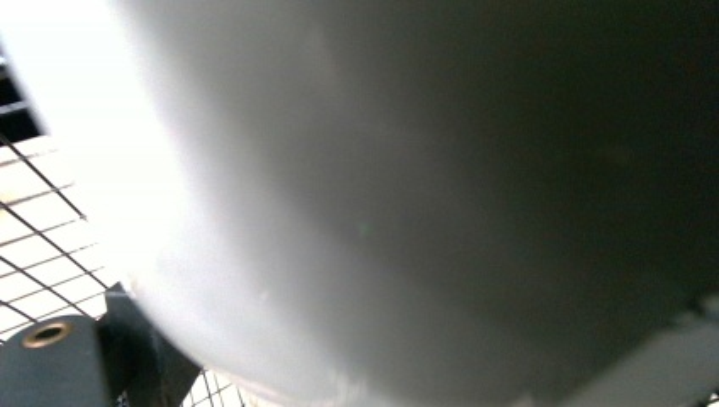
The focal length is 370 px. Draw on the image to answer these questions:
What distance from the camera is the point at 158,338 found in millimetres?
72

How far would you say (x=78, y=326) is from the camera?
6.7 centimetres

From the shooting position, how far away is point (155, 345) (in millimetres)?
72

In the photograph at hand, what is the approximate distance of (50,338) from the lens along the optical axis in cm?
6.5

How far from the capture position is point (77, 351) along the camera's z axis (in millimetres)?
62

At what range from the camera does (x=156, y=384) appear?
73 millimetres

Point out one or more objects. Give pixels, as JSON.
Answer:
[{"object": "white cup wall", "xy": [424, 170]}]

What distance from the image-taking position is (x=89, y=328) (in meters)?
0.067
